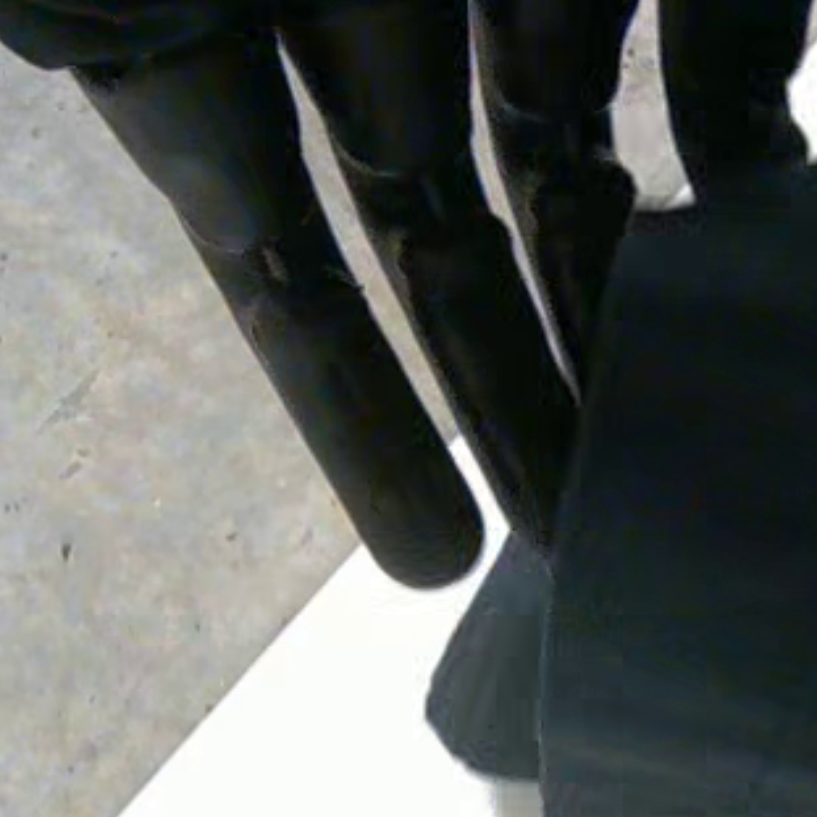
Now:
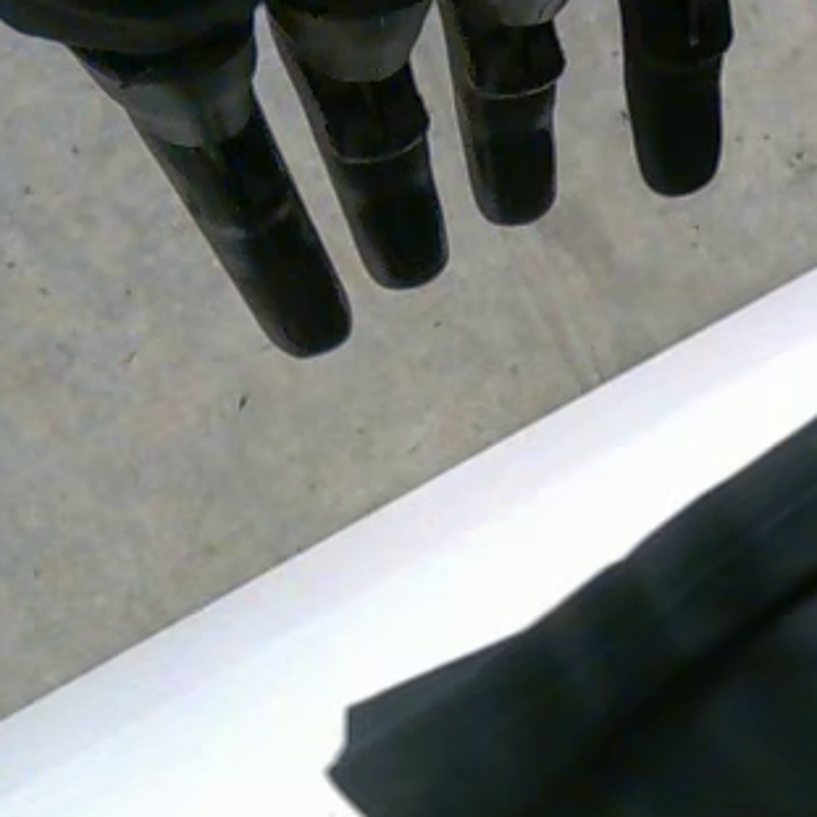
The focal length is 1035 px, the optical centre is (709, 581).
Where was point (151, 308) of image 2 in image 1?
out of view
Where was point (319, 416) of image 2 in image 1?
[172, 535]
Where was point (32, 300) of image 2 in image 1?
out of view
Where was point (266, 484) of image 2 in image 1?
[135, 643]
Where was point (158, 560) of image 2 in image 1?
[27, 790]
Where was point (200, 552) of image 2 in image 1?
[80, 760]
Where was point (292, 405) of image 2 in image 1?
[133, 533]
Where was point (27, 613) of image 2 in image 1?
out of view
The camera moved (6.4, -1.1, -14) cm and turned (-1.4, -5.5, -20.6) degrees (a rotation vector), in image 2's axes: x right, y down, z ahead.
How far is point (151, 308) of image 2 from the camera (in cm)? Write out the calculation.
In image 1: out of view, so can't triangulate
Estimated depth ≈ 61.0 cm
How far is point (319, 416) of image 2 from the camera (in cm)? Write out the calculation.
In image 1: (172, 535)
Lens distortion: small
Without the rotation = (172, 535) rotated by (1.4, 5.5, 20.6) degrees = (341, 351)
Parallax in y = 351 - 416 = -65 px
Pixels from centre = 351 - 581 = -230 px
Depth = (focal length · move down - pixels from centre · move ahead) / parallax = (1035 · (-1.1) - (-230) · (-14)) / (-65) = (-1138.5 - 3220) / (-65) = -4358.5 / (-65) = 67.1 cm
